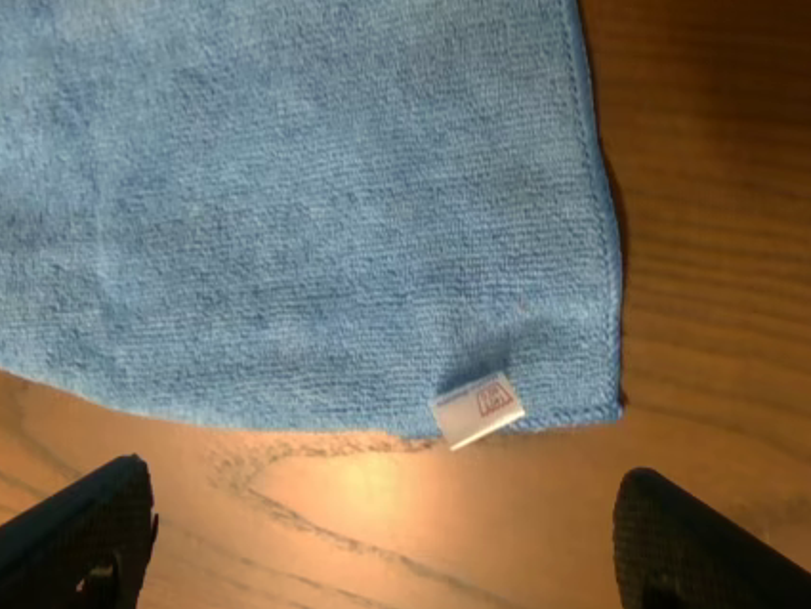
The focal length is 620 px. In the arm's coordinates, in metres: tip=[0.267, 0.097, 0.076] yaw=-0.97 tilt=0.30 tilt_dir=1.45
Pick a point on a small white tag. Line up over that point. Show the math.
Small white tag: pixel (478, 407)
Going straight down, the gripper lands at: (451, 340)
Error right in the image ≈ 0.009 m
Error up in the image ≈ -0.018 m
Image right, in the arm's axes = (cos(yaw), sin(yaw)) = (cos(-0.97), sin(-0.97)) = (0.565, -0.825)
Image up, in the arm's axes = (-sin(yaw), cos(yaw)) = (0.825, 0.565)
Move = error right × image right + error up × image up = 0.009 × (0.565, -0.825) + (-0.018) × (0.825, 0.565) = (-0.010, -0.018) m
Target = tip + move = (0.267, 0.097) + (-0.010, -0.018) = (0.257, 0.079) m
Length of the move = √((-0.010)² + (-0.018)²) = 0.021 m
Already lined up (within 0.02 m)? 0.021 ≥ 0.02, so no
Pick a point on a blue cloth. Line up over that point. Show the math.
Blue cloth: pixel (199, 176)
Going straight down, the gripper lands at: (451, 340)
Error right in the image ≈ -0.077 m
Error up in the image ≈ 0.045 m
Image right, in the arm's axes = (cos(yaw), sin(yaw)) = (cos(-0.97), sin(-0.97)) = (0.565, -0.825)
Image up, in the arm's axes = (-sin(yaw), cos(yaw)) = (0.825, 0.565)
Move = error right × image right + error up × image up = -0.077 × (0.565, -0.825) + 0.045 × (0.825, 0.565) = (-0.006, 0.089) m
Target = tip + move = (0.267, 0.097) + (-0.006, 0.089) = (0.261, 0.186) m
Length of the move = √((-0.006)² + 0.089²) = 0.089 m
Already lined up (within 0.02 m)? 0.089 ≥ 0.02, so no
